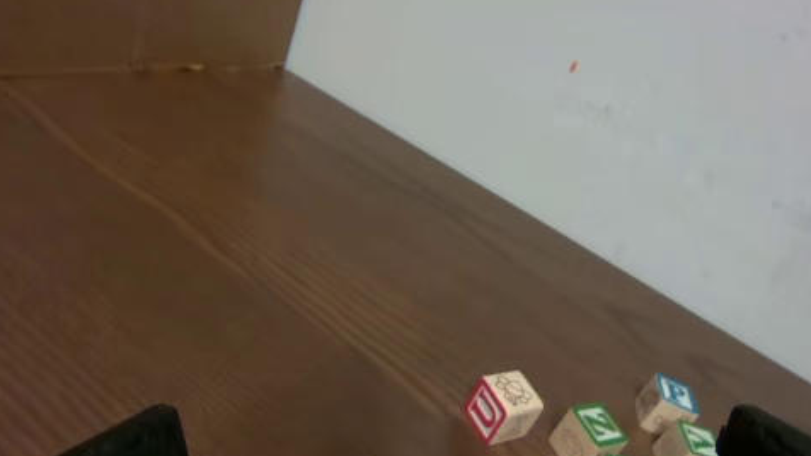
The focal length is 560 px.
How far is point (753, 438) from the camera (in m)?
0.086
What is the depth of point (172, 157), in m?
0.454
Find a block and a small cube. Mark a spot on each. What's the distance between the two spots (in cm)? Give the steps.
Block: pixel (503, 407), depth ≈ 31.7 cm
Small cube: pixel (586, 436), depth ≈ 32.7 cm
Offset across the image ≈ 5.5 cm
Depth offset = 32.7 - 31.7 = 1.0 cm
Distance = √(offset across the image² + depth offset²) = √(5.5² + 1.0²) = 5.6 cm
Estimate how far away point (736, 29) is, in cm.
50.9
